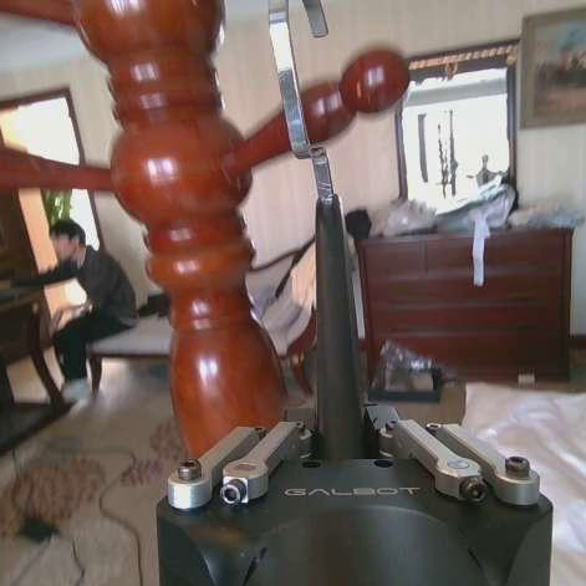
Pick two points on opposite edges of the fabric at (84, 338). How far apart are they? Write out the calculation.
Actual size ≈ 44.0 cm
Opposite edges: (60, 366), (106, 314)
Size in pixels = √((106 − 60)² + (366 − 314)²) = 69 px
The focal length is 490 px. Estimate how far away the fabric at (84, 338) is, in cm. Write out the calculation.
Distance from the camera = focal length × actual size ÷ size in pixels = 490 × 44.0 ÷ 69 = 312.5 cm
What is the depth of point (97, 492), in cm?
227.9
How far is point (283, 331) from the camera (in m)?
2.96
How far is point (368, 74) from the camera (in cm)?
21.9
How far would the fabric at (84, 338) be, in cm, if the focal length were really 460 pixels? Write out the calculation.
Distance from the camera = focal length × actual size ÷ size in pixels = 460 × 44.0 ÷ 69 = 293.3 cm
